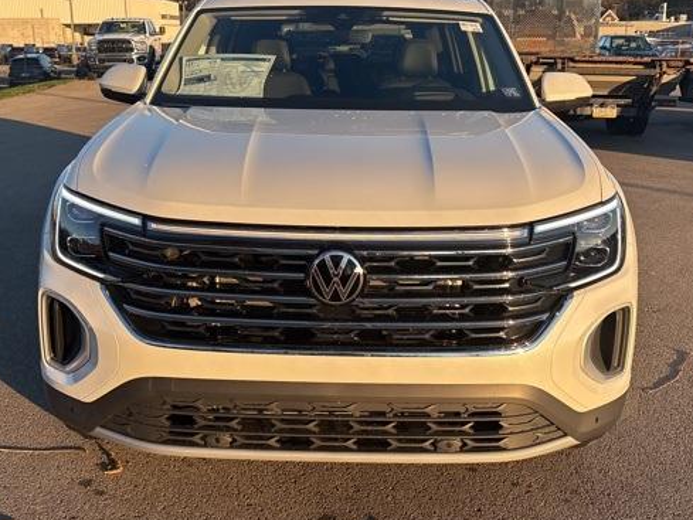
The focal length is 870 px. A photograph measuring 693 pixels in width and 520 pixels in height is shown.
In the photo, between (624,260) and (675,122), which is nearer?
(624,260)

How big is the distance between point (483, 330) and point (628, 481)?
46.7 inches

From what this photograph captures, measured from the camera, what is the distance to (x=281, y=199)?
2.74m

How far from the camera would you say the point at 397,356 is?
2666mm

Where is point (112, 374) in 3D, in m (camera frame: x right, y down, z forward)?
(-0.75, 0.37, 2.76)

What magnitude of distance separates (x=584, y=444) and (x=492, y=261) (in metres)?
0.76

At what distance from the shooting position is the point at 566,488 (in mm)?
3381

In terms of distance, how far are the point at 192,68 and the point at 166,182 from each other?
5.56 ft

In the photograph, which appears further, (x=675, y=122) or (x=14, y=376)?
(x=675, y=122)

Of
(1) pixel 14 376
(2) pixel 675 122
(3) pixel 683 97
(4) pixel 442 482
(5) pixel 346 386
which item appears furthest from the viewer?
(2) pixel 675 122

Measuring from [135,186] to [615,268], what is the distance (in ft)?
5.33

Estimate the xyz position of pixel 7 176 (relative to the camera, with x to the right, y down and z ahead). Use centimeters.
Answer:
(-402, -99, 1025)

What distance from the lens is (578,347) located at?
2820 millimetres

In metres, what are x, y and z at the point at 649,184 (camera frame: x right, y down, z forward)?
(3.54, -0.88, 10.23)

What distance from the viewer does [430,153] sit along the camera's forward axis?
124 inches

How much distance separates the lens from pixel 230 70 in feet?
14.1

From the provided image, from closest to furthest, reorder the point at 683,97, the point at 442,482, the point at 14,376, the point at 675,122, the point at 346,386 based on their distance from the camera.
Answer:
the point at 346,386 < the point at 442,482 < the point at 14,376 < the point at 683,97 < the point at 675,122

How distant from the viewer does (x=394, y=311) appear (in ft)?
8.87

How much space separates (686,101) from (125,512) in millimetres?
13355

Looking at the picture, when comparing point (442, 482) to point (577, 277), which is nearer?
point (577, 277)

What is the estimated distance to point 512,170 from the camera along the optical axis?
9.87ft

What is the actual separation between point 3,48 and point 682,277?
62.9 meters

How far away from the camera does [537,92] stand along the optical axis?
462 cm
